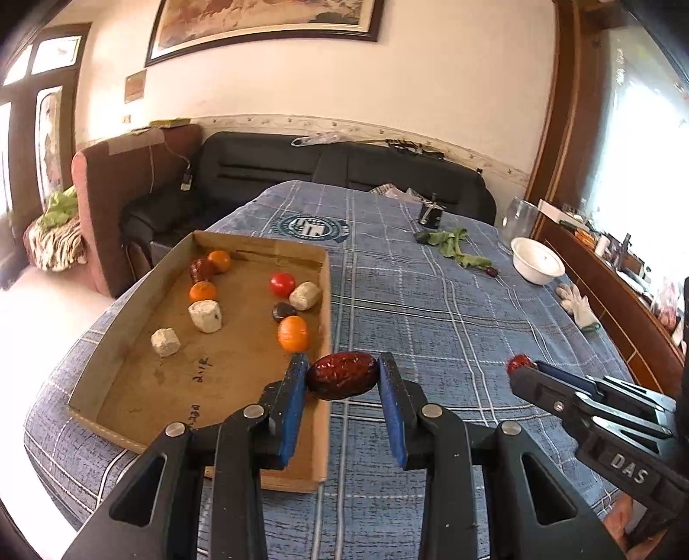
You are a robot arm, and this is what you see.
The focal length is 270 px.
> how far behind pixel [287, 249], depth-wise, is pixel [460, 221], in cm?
35.7
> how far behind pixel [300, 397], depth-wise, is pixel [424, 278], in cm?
30.6
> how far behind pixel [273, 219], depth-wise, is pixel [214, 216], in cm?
83.4
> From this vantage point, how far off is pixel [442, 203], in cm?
139.5
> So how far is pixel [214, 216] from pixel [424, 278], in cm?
133.3
